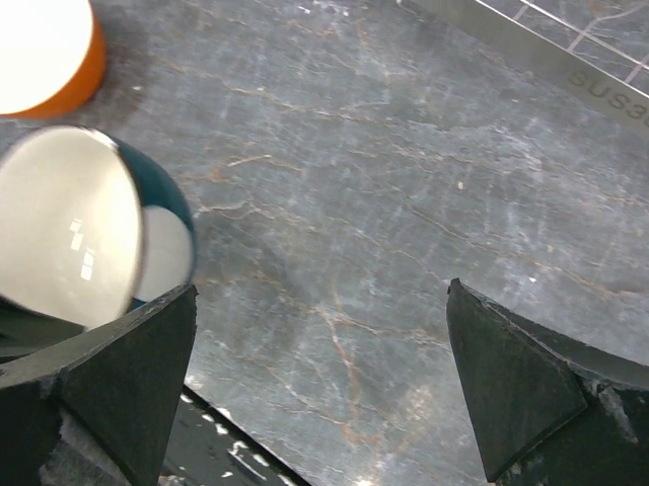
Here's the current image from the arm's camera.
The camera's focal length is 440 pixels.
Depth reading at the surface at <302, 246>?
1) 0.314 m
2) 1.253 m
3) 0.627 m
1
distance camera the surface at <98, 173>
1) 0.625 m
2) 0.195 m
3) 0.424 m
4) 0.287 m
2
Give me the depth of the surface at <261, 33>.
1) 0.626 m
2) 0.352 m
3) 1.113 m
2
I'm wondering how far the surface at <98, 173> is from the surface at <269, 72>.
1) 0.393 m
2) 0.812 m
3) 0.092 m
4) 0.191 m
4
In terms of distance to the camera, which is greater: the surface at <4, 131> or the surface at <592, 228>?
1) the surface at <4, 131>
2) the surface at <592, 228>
1
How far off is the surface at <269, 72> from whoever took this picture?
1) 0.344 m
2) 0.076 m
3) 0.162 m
1
